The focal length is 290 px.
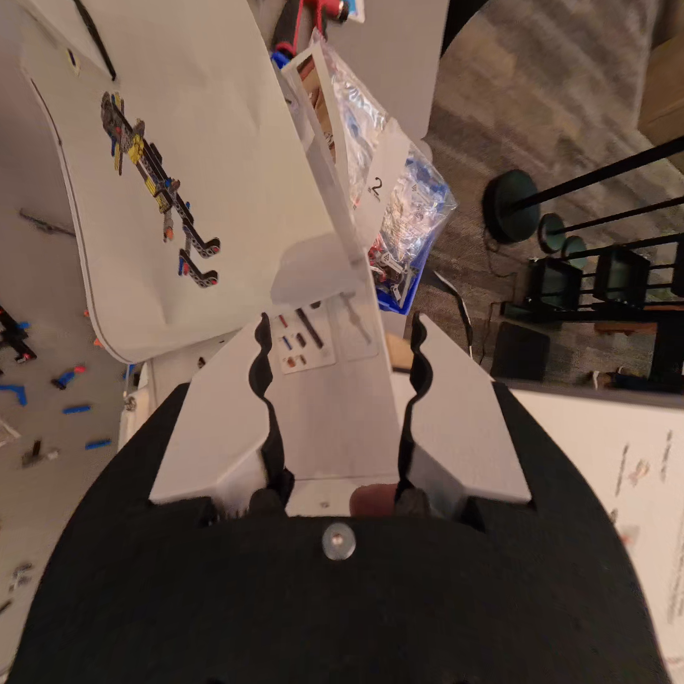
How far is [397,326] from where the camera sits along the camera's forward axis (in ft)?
1.772

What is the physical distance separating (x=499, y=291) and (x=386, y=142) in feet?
5.065

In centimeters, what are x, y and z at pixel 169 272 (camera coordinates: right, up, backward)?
(-11.5, 4.7, -19.2)

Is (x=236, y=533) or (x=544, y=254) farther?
(x=544, y=254)

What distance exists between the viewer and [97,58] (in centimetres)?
15.2

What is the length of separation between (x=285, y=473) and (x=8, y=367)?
36.5cm

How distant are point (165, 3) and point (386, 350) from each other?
195mm

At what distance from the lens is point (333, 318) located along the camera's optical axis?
0.181m

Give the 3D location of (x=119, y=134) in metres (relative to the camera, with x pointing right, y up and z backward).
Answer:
(-0.132, 0.123, -0.170)

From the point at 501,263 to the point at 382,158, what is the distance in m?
1.555

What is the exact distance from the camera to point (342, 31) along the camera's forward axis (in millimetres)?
476

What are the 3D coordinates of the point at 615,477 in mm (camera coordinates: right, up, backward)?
(155, -77, -163)

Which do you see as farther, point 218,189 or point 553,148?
point 553,148

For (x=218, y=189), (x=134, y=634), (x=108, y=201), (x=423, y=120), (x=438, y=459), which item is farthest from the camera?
(x=423, y=120)

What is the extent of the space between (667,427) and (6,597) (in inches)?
25.40

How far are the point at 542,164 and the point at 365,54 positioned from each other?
5.888 feet

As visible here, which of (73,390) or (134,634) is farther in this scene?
(73,390)

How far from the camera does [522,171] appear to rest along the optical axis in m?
1.549

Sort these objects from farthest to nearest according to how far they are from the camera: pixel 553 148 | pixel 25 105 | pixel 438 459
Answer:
pixel 553 148
pixel 25 105
pixel 438 459

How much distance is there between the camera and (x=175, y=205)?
0.172 metres

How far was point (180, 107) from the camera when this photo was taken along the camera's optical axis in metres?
0.150

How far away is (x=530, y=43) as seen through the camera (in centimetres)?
163.1

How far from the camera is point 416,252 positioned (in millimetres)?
405
